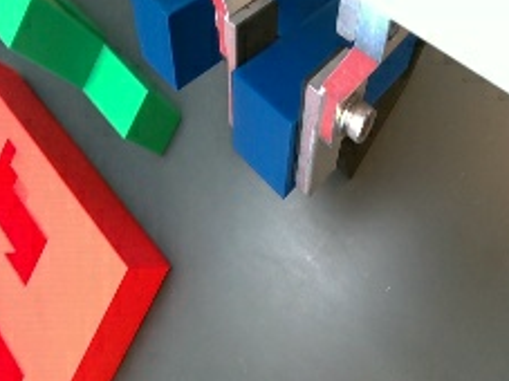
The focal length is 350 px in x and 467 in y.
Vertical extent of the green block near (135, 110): 5 cm.
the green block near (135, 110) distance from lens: 24 cm.
